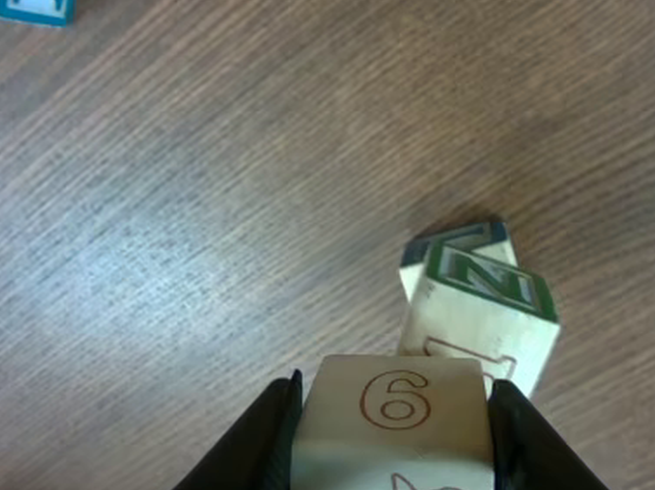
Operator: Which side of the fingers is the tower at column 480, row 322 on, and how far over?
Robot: 0.7 inches to the right
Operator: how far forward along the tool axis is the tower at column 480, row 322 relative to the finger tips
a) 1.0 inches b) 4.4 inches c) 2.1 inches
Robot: a) 1.0 inches
